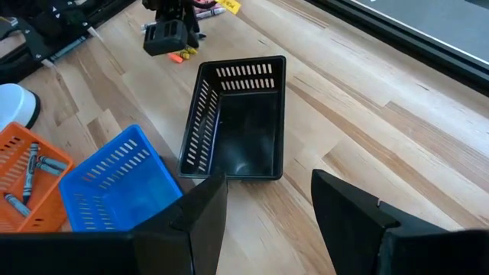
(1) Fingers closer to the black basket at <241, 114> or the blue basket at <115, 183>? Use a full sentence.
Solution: Among the blue basket at <115, 183> and the black basket at <241, 114>, the end effector's fingertips are closer to the black basket.
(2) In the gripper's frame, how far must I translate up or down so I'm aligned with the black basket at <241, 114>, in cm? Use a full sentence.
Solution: The gripper's vertical error to the black basket at <241, 114>, expressed in its own frame, is 4 cm down.
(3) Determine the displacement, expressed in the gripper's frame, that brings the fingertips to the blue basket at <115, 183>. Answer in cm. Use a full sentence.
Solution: Measured from the fingertips in the tool frame, the blue basket at <115, 183> lies 19 cm to the left, 12 cm down and 19 cm forward.
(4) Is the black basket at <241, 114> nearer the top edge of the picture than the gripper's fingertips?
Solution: Yes.
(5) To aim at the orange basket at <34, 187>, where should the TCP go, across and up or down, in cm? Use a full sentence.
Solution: Depth aside, aligning with the orange basket at <34, 187> needs a move of 33 cm to the left and 14 cm down.
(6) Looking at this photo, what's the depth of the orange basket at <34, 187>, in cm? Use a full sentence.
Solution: The z-distance from the camera to the orange basket at <34, 187> is 36 cm.
